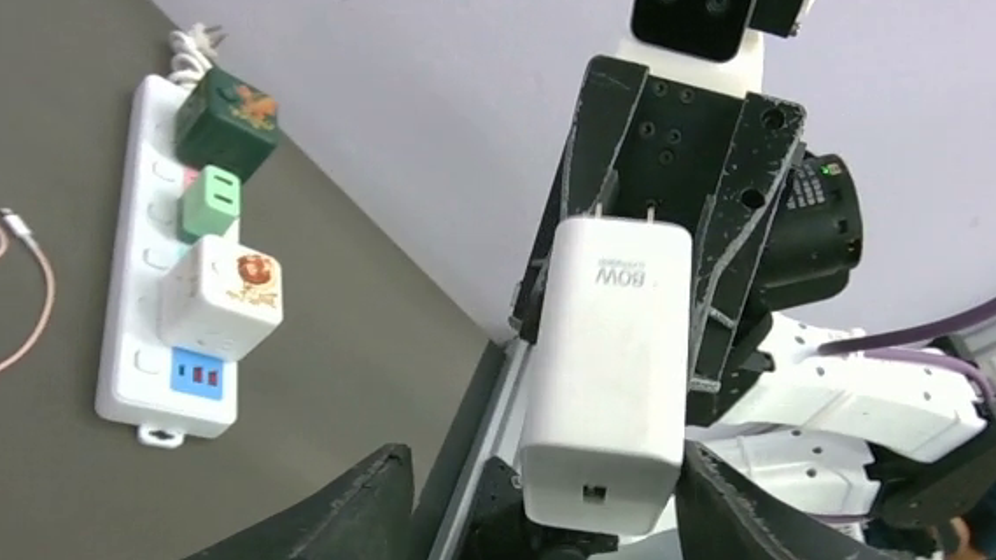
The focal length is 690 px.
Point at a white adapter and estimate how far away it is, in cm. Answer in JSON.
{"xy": [603, 441], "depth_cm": 12.9}
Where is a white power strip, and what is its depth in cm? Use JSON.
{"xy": [170, 392], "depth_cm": 42.5}
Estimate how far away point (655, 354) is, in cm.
13.7
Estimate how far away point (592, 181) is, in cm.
22.0
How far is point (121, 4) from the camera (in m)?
0.594
